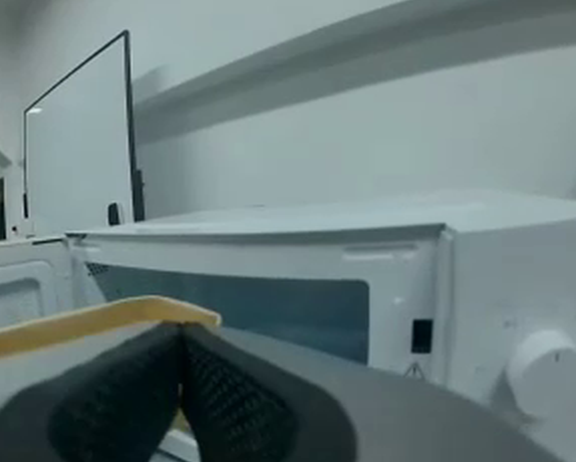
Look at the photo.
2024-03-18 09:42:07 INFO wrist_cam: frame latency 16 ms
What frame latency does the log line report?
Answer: The log line reports a frame latency of 16 ms.
Taking depth into account, what's the distance between the point at (310,35) and the white microwave at (422,274)? Report lengths in cm. Format: JSON
Answer: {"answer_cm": 86.9}
What is the distance between the camera and the point at (344,191)? Report lengths in cm. Format: JSON
Answer: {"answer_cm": 101.1}
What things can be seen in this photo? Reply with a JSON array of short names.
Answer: ["white microwave", "black gripper fingers", "yellow-edged object", "whiteboard-like panel with a dark frame", "white wall"]
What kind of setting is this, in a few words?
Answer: Indoors, by a plain pale wall
depth of the white microwave at (422,274)
Report lengths in cm. Format: JSON
Answer: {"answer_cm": 19.2}
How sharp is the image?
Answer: The image is rather soft and slightly blurry, with little fine detail.
